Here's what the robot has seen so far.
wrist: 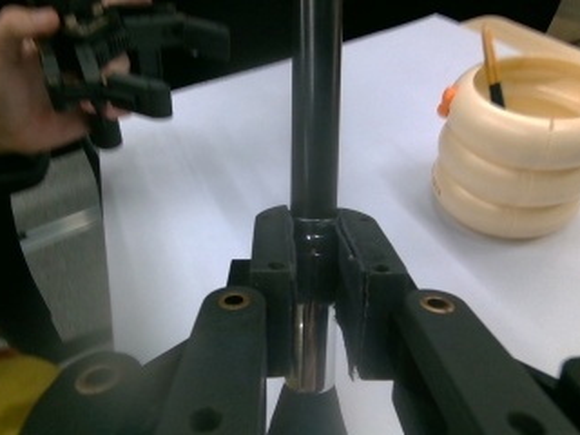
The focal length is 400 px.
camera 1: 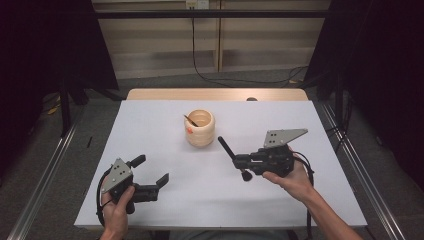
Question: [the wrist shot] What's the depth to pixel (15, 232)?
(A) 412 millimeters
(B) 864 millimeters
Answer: A

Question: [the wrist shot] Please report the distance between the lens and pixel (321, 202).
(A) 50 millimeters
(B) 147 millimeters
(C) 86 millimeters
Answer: C

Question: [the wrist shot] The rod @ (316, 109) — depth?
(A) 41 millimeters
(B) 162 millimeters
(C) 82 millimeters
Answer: C

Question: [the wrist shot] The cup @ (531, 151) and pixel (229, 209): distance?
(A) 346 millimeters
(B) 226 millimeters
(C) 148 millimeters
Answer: B

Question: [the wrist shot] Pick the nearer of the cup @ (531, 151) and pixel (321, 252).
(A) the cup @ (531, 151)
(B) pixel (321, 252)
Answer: B

